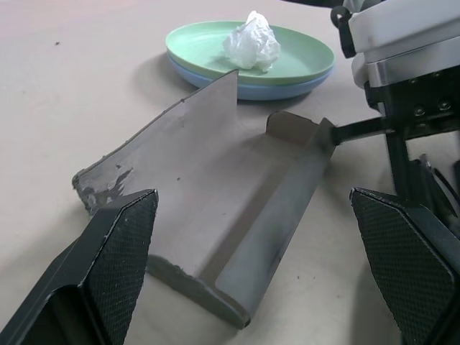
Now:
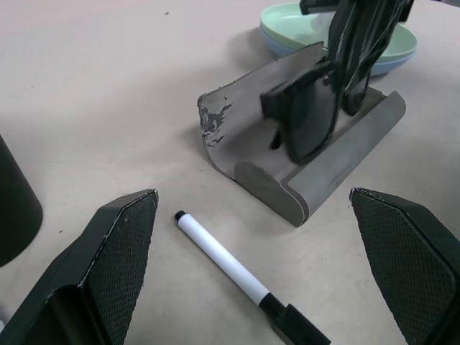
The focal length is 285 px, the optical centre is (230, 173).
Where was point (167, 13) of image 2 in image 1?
[57, 43]
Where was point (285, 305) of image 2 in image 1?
out of view
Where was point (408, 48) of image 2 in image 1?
[328, 64]
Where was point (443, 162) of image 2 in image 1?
[387, 190]
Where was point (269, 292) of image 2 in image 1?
out of view
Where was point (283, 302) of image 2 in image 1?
out of view
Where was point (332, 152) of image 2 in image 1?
[267, 217]
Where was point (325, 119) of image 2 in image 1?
moved
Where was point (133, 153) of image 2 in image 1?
[2, 256]
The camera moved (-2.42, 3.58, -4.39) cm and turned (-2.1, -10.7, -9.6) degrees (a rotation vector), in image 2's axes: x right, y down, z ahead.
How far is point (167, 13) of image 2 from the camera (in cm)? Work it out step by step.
In image 1: (57, 43)
Lens distortion: small
With the camera's turn undone = (57, 43) rotated by (2.1, 10.7, 9.6) degrees = (143, 20)
Parallax in x = 143 - 167 = -24 px
Pixels from centre = 143 - 230 = -87 px
Depth = (focal length * move right - pixels from centre * move ahead) / parallax = (285 * (-2.42) - (-87) * (-4.39)) / (-24) = (-689.7 - 381.93) / (-24) = -1071.63 / (-24) = 44.7 cm
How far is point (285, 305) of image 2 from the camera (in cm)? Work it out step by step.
In image 1: out of view, so can't triangulate
Depth ≈ 14.1 cm
